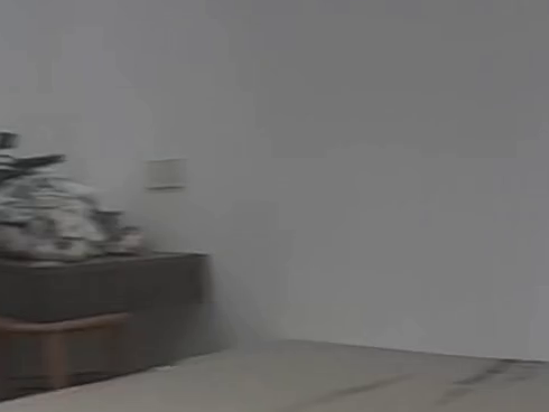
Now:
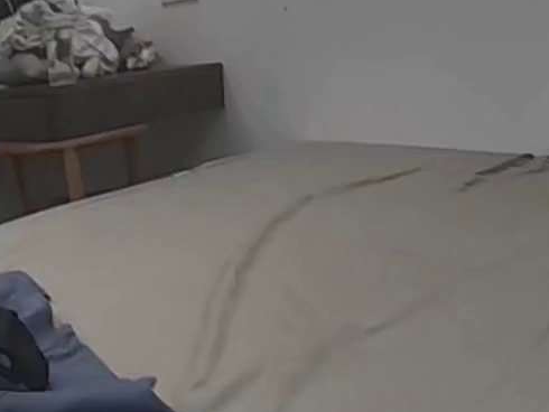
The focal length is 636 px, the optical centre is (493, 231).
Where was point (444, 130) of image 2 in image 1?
[426, 333]
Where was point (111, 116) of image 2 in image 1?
[95, 301]
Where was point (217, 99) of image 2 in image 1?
[200, 291]
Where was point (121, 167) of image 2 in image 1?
[103, 352]
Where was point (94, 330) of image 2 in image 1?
out of view
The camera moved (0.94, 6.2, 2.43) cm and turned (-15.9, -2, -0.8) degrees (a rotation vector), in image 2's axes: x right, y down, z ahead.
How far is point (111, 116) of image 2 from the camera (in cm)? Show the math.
Match in image 1: (95, 301)
Lens distortion: too large to triangulate
Estimated depth ≈ 141.5 cm
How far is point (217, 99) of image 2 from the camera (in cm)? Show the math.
Match in image 1: (200, 291)
Lens distortion: too large to triangulate
Estimated depth ≈ 176.5 cm
